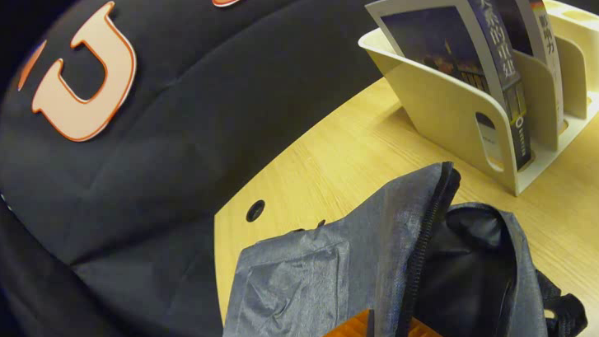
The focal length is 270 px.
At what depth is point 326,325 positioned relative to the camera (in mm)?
223

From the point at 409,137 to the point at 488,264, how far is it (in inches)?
11.45

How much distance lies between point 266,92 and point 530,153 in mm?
533

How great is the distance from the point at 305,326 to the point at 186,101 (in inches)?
21.26

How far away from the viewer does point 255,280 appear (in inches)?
12.96

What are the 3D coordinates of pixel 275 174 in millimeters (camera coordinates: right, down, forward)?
(-55, 14, 602)

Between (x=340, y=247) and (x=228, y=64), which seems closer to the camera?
(x=340, y=247)

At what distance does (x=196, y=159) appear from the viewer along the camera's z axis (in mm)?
618

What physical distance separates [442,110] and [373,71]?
42.6 cm

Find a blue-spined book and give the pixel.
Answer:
(491, 46)

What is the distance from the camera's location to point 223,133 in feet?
2.00

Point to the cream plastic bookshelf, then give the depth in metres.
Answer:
[458, 120], 0.241 metres

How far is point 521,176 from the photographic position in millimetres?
222

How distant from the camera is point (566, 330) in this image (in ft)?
0.25

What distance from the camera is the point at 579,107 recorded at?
7.74 inches

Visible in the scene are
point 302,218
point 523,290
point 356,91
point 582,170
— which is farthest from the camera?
point 356,91

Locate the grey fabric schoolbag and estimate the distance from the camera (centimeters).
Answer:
(314, 281), 27.6 centimeters

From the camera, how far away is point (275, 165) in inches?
25.15

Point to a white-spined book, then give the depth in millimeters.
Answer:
(540, 42), 160 millimeters

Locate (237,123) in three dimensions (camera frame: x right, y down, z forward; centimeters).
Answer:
(-15.0, -12.2, 60.8)
